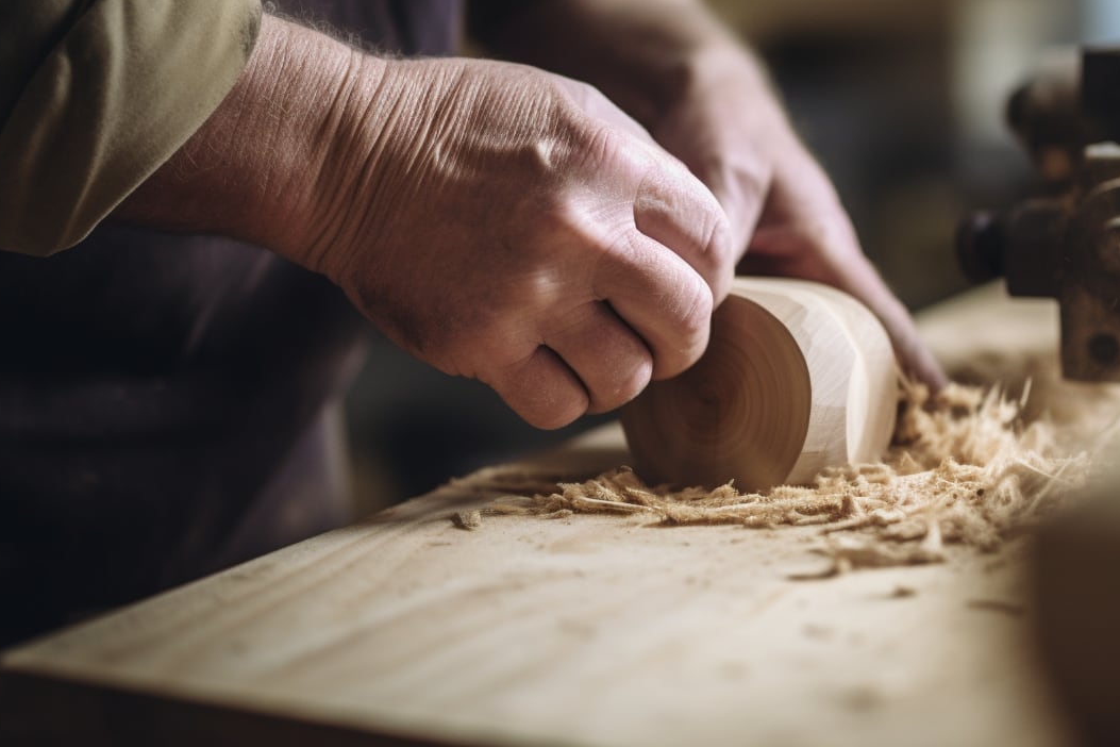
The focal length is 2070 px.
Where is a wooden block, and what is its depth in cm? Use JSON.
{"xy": [771, 393], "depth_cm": 70.2}
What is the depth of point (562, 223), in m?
0.66
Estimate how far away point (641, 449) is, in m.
0.73
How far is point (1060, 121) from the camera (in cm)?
83.8
